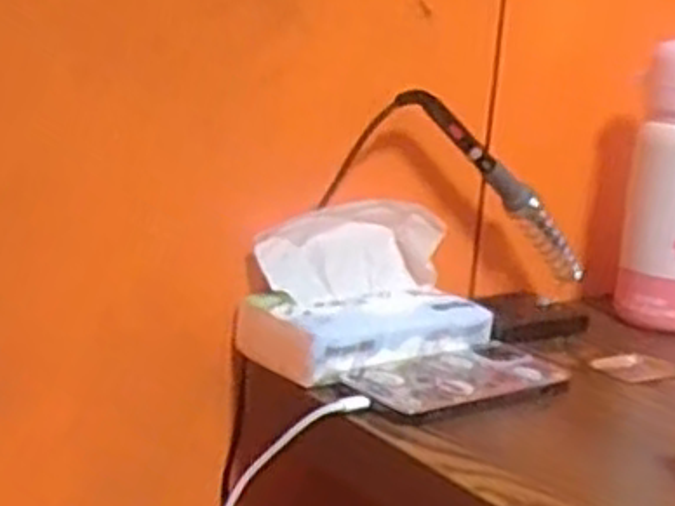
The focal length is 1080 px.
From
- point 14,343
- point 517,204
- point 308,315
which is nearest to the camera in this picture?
point 14,343

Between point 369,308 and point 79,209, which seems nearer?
point 79,209

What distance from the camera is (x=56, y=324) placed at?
1.976 feet

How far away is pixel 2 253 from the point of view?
56.8cm

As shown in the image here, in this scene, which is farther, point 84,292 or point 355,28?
point 355,28

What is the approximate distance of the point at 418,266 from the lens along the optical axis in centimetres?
71.7

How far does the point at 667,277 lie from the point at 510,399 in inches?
8.60

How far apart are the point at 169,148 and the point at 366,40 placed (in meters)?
0.15

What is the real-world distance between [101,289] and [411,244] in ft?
0.70

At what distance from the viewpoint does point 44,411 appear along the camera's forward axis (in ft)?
2.01

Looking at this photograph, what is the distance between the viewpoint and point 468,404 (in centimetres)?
63.2

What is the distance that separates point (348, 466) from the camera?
77.4cm

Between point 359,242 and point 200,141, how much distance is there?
126 mm

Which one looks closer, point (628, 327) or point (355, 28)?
point (355, 28)

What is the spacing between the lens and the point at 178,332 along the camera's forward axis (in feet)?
2.18

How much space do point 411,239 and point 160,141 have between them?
190 mm

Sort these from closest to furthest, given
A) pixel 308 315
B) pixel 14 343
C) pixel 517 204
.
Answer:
1. pixel 14 343
2. pixel 308 315
3. pixel 517 204

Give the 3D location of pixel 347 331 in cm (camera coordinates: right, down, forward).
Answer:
(0.6, 4.7, 65.1)

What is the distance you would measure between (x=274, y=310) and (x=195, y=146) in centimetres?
11.0

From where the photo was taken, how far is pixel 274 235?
0.68m

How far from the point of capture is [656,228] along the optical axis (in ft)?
2.62

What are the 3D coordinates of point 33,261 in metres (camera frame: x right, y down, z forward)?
(-0.165, 0.005, 0.580)

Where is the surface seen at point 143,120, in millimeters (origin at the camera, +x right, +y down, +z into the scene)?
(-110, -75, 606)
